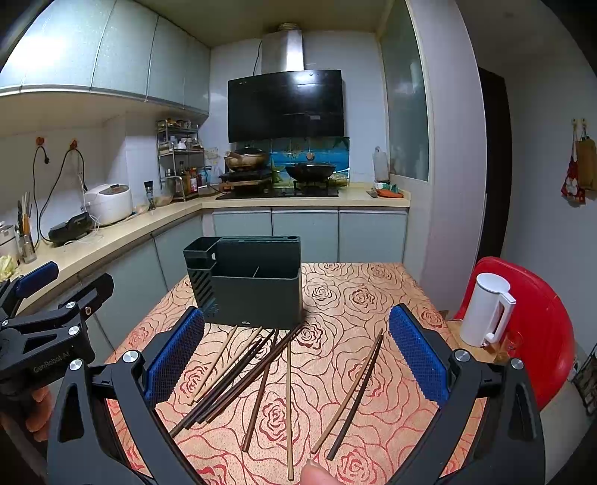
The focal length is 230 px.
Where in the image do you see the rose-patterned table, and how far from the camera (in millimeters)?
(358,299), 504 millimeters

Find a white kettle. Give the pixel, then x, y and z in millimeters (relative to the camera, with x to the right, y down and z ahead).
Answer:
(485, 310), at (590, 205, 515)

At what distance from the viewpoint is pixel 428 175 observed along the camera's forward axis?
2.795ft

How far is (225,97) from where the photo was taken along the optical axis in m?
1.540

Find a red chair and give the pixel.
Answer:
[541, 321]

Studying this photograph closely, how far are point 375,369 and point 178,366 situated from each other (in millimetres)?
325

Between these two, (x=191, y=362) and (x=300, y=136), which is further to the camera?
(x=300, y=136)

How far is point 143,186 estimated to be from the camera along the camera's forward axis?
1202 millimetres

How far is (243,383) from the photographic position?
291 mm

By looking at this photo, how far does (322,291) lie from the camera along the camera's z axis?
1.794 ft

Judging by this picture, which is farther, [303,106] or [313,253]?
[303,106]

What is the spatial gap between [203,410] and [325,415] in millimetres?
168

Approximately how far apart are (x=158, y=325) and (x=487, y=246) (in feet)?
4.590

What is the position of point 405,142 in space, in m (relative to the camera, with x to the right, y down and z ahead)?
(0.637, -0.600, 1.152)

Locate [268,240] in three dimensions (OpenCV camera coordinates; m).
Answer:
(-0.052, -0.007, 0.414)

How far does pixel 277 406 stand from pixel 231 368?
0.107 meters

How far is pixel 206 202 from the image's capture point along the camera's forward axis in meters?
1.285

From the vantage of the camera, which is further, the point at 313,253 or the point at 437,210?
the point at 313,253

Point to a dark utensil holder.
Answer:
(250, 282)

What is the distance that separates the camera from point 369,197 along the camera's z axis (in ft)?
4.027

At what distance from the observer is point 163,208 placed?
1.216 m
